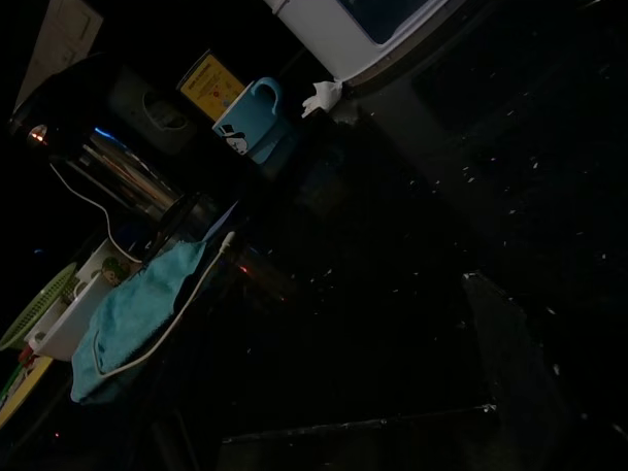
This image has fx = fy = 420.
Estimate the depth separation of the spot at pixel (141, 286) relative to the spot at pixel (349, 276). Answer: Looks like 27.1 cm.
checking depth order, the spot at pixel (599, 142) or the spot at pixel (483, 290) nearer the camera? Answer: Should be the spot at pixel (483, 290).
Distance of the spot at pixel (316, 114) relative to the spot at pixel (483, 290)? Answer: I'd say 40.1 cm.
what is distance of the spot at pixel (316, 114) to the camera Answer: It's 46.9 cm away.
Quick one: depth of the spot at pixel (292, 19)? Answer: The depth is 42.3 cm.
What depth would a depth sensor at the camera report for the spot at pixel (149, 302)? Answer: Roughly 45.1 cm from the viewpoint.
